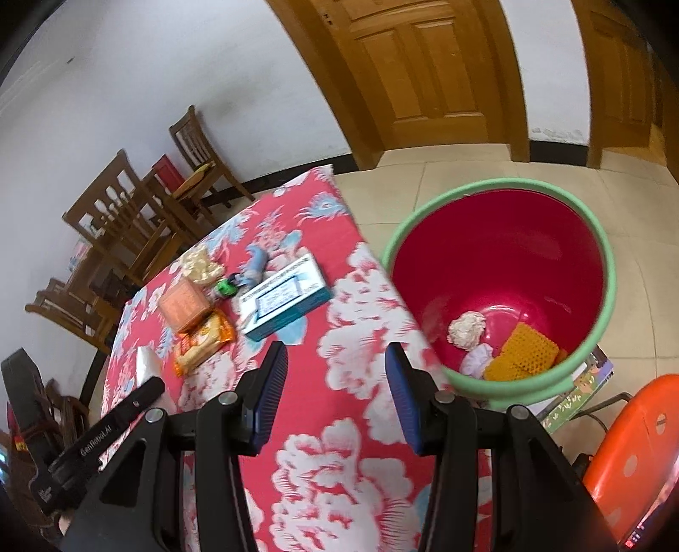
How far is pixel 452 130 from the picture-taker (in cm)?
119.3

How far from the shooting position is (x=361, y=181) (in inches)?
55.14

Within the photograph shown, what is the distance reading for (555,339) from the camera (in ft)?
0.948

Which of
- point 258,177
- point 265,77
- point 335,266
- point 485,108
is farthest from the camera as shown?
point 258,177

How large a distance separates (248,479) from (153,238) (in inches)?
48.60

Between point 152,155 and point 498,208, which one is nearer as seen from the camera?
point 498,208

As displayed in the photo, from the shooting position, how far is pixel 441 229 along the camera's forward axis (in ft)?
1.010

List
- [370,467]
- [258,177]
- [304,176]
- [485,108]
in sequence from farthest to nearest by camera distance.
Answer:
[258,177], [485,108], [304,176], [370,467]

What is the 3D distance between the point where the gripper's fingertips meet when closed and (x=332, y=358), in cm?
7.1

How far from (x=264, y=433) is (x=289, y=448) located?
0.116 meters

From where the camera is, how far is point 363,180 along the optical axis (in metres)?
1.397

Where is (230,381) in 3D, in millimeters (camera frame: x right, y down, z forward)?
(-103, 97, 224)

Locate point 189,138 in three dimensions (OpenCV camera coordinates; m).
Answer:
(-1.108, -1.072, 1.508)

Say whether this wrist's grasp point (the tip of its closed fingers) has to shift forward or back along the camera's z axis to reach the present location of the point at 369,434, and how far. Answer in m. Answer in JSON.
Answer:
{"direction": "forward", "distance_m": 0.020}

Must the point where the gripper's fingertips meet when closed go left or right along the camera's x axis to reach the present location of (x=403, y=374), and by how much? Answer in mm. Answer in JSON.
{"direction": "right", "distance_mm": 24}

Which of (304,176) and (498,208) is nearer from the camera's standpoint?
(498,208)

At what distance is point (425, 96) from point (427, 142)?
0.295m

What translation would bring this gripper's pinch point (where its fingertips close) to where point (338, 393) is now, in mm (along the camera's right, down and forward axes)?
(0, 45, 47)

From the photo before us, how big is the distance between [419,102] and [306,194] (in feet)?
4.090

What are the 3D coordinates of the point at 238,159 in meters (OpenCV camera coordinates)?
(-0.743, -0.921, 1.712)

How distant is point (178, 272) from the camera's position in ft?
1.421

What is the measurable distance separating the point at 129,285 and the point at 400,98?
5.986 feet

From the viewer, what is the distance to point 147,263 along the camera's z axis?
1038mm

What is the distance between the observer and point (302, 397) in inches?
7.33

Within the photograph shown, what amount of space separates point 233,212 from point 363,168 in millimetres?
1125

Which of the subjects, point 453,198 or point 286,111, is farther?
point 286,111

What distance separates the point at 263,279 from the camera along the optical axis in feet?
0.966
